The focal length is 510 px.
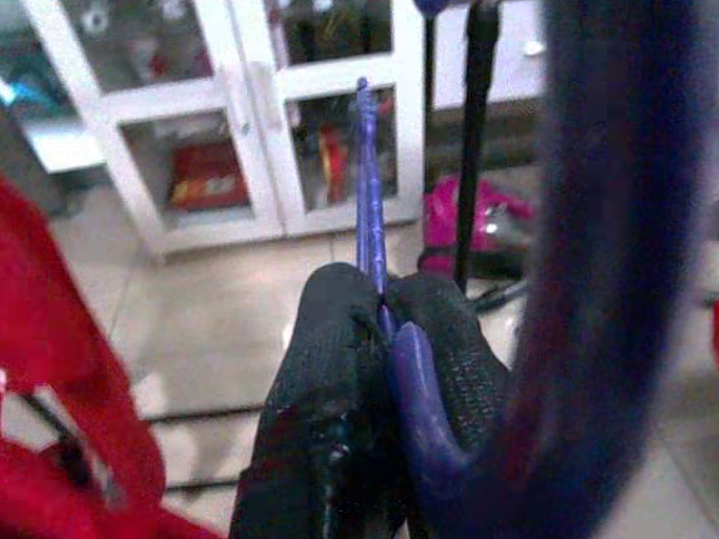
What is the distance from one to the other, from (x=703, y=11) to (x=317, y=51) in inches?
40.41

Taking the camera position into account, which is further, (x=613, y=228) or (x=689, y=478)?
(x=689, y=478)

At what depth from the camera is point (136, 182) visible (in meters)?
1.10

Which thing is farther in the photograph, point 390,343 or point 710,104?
point 390,343

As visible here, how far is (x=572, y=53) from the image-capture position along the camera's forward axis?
45 millimetres

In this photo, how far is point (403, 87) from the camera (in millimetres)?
1010

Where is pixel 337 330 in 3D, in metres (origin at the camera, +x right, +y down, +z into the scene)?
(-0.003, 0.008, 0.071)

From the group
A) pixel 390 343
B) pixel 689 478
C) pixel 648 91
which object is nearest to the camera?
pixel 648 91

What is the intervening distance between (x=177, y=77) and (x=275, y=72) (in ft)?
0.67

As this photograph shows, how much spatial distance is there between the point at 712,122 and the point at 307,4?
3.283 feet

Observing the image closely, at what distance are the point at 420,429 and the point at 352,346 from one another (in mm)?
14

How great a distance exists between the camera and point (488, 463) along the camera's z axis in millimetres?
59

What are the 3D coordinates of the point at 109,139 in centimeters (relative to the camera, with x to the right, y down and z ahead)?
(-51.8, -27.0, 102.7)

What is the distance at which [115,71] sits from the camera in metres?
0.98

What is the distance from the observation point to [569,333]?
0.05 meters

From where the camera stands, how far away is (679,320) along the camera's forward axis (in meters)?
0.05

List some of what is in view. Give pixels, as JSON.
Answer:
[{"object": "purple hanger", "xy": [380, 275]}]

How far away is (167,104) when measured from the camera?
98.6 cm
